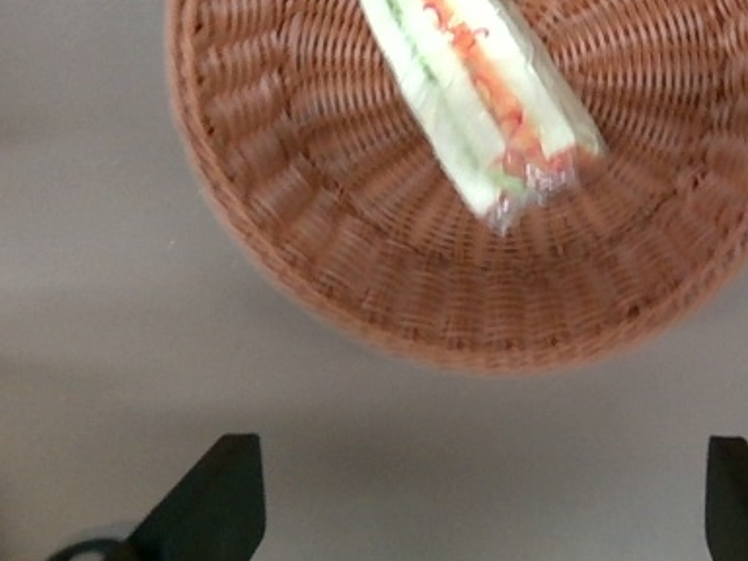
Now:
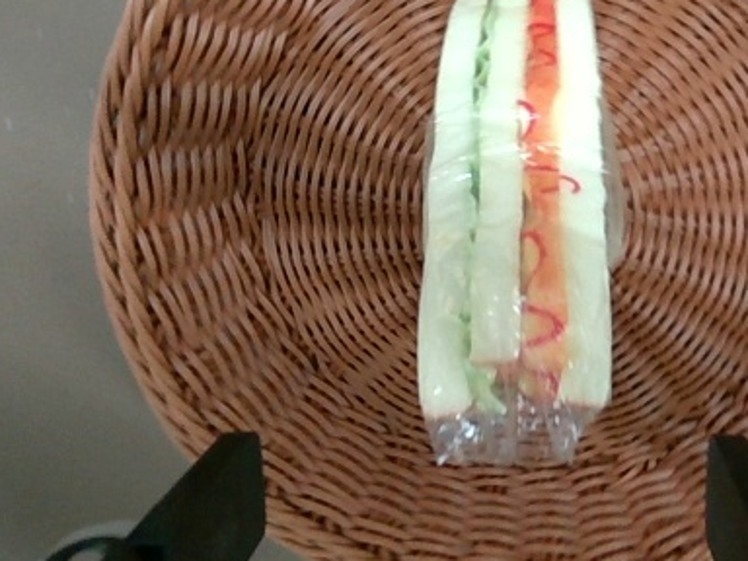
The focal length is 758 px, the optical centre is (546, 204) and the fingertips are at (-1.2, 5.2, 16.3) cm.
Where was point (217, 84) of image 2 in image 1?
[260, 132]
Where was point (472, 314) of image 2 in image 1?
[468, 143]
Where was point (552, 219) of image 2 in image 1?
[481, 60]
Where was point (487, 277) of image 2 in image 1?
[462, 116]
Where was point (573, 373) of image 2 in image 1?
[546, 135]
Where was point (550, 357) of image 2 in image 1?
[526, 136]
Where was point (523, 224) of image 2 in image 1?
[469, 75]
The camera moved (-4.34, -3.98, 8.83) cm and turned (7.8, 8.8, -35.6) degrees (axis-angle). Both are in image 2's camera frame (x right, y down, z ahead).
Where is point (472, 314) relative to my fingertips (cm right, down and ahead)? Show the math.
Same point in image 1: (468, 143)
Lens distortion: small
With the camera's turn undone = (468, 143) rotated by (-7.8, -8.8, 35.6) degrees = (376, 170)
Disparity in y = 170 - 314 = -144 px
Pixels from centre = 170 - 204 = -34 px
Depth = (focal length · move down - pixels from centre · move ahead) / disparity = (758 · (-3.98) - (-34) · 8.83) / (-144) = (-3016.84 - (-300.22)) / (-144) = -2716.62 / (-144) = 18.9 cm
Right of the camera = (x - centre x) · depth / focal length = (472 - 546) · 18.9 / 758 = -1.8 cm
Down from the camera = (y - centre y) · depth / focal length = (314 - 204) · 18.9 / 758 = 2.7 cm
From the fingertips = (right, down, depth) - fingertips = (-1.8, 2.7, 18.9) - (-1.2, 5.2, 16.3) = (-0.6, -2.5, 2.6) cm
Would the fingertips close on that exact spot? no
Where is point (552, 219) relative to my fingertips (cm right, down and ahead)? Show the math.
Same point in image 1: (481, 60)
Lens distortion: small
With the camera's turn undone = (481, 60) rotated by (-7.8, -8.8, 35.6) degrees = (437, 111)
Disparity in x = 437 - 552 = -115 px
Pixels from centre = 437 - 546 = -109 px
Depth = (focal length · move right - pixels from centre · move ahead) / disparity = (758 · (-4.34) - (-109) · 8.83) / (-115) = (-3289.72 - (-962.47)) / (-115) = -2327.25 / (-115) = 20.2 cm
Right of the camera = (x - centre x) · depth / focal length = (552 - 546) · 20.2 / 758 = 0.2 cm
Down from the camera = (y - centre y) · depth / focal length = (219 - 204) · 20.2 / 758 = 0.4 cm
From the fingertips = (right, down, depth) - fingertips = (0.2, 0.4, 20.2) - (-1.2, 5.2, 16.3) = (1.4, -4.8, 3.9) cm
Would the fingertips close on that exact spot? no
